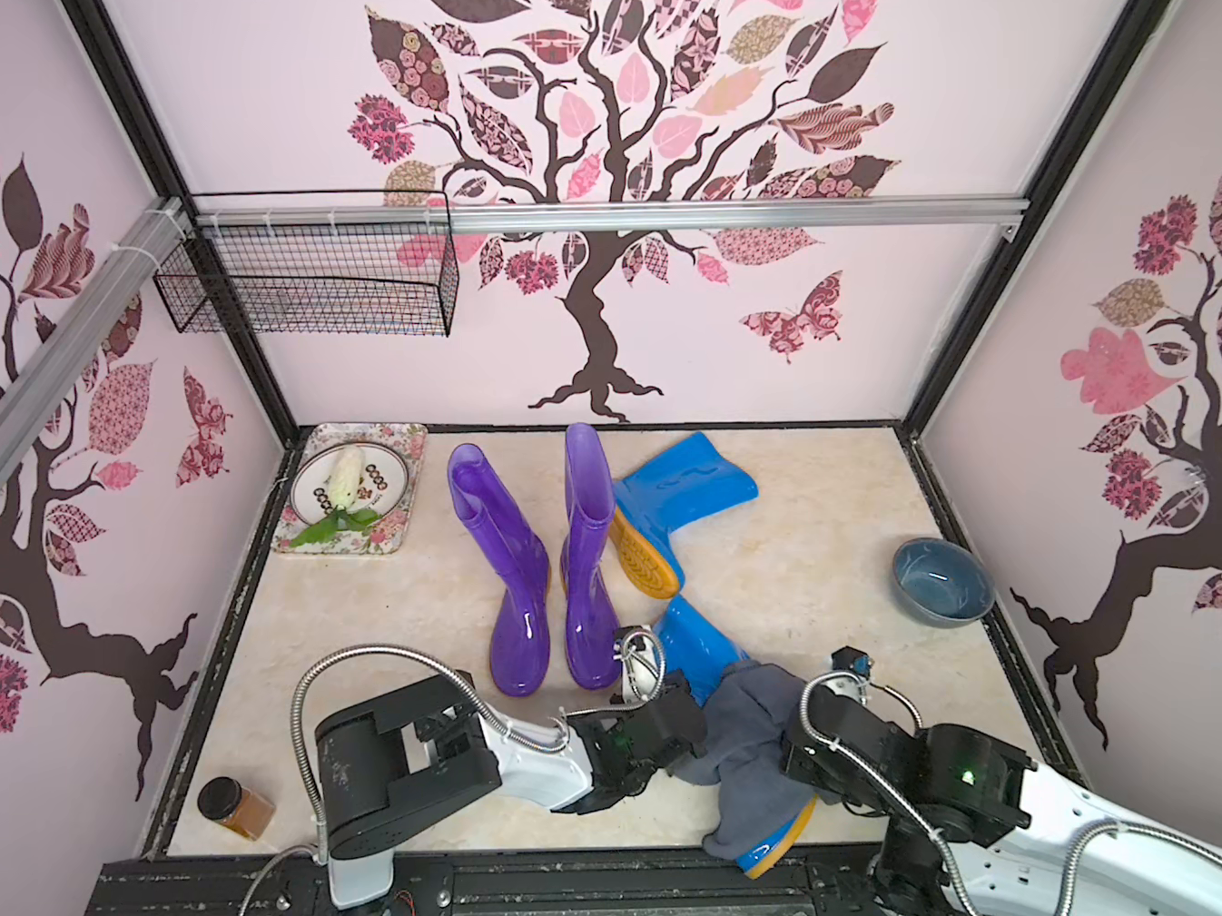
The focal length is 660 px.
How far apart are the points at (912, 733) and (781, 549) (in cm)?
49.4
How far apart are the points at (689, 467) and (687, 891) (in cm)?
63.6
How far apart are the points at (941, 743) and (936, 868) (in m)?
0.186
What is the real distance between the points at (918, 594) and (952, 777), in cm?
54.2
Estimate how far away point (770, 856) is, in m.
0.708
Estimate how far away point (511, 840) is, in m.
0.795
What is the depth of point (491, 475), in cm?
85.8
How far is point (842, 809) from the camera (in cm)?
64.2
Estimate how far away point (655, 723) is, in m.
0.649
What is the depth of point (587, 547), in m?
0.820
